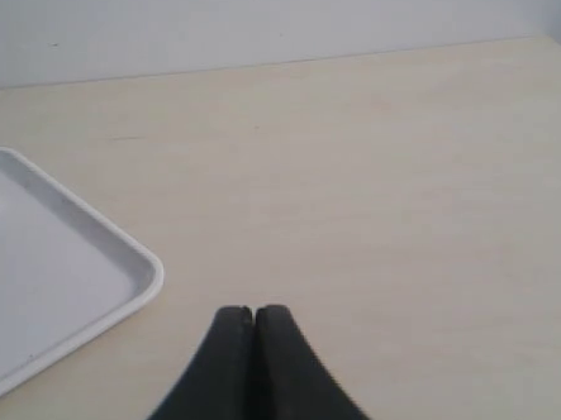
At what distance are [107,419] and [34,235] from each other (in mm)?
174

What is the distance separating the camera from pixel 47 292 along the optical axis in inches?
15.64

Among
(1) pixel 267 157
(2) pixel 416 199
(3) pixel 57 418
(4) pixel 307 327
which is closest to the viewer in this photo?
(3) pixel 57 418

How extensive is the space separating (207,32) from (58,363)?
0.423 m

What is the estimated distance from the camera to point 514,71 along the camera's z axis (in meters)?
0.672

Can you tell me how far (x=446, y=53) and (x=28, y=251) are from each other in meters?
0.508

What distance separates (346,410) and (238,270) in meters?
0.334

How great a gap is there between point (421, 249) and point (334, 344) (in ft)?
0.350

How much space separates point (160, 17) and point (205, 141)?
0.178 metres

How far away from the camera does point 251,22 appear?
66.7 centimetres

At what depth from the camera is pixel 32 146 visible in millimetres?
552

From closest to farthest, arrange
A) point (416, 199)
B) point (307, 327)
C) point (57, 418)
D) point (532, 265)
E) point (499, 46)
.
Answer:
point (57, 418), point (307, 327), point (532, 265), point (416, 199), point (499, 46)

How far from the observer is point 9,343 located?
36.3 centimetres

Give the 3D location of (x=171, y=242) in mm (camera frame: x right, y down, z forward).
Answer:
(-77, 23, 437)

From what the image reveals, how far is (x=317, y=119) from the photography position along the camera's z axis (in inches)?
23.16

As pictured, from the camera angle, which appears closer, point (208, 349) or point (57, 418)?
point (208, 349)

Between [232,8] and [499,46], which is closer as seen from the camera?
[232,8]

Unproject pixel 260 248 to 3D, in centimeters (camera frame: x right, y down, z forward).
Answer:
(-1.4, 2.7, 43.2)

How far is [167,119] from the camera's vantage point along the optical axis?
0.593 meters

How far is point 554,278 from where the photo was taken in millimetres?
410

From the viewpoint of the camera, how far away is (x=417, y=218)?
460mm

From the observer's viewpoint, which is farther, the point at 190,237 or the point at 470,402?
the point at 190,237

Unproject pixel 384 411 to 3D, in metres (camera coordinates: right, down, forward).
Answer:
(0.052, 0.102, 0.327)
